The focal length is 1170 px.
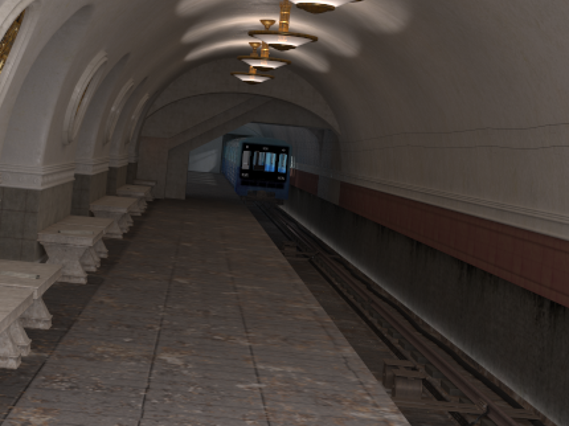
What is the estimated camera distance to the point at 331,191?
34187mm

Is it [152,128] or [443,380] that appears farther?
[152,128]

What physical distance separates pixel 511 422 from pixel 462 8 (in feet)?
15.1

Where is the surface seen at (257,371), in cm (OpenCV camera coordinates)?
(-21, 116, 876)

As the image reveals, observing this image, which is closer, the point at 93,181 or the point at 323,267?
the point at 93,181

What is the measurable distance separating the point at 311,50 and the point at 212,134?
9.15 m

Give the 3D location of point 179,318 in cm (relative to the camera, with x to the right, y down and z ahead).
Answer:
(-98, 97, 1092)

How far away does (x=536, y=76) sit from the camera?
41.7 ft

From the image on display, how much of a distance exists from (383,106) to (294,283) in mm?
8984

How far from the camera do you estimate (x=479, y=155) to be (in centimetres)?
1639

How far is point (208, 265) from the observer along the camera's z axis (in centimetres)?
1594

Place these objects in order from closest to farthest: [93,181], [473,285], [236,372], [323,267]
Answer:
1. [236,372]
2. [473,285]
3. [93,181]
4. [323,267]

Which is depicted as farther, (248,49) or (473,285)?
(248,49)

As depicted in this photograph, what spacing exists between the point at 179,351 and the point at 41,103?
167 inches

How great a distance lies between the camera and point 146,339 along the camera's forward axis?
378 inches

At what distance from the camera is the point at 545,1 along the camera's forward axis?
36.0 feet

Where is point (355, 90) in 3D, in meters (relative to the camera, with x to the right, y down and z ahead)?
(1.50, -2.62, 25.19)

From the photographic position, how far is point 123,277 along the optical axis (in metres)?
13.6

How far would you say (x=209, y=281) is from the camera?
556 inches

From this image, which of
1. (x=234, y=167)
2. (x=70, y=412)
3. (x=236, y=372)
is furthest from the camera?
(x=234, y=167)

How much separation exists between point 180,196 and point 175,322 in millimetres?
22994

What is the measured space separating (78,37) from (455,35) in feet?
16.7

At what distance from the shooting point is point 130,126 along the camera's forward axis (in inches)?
1002
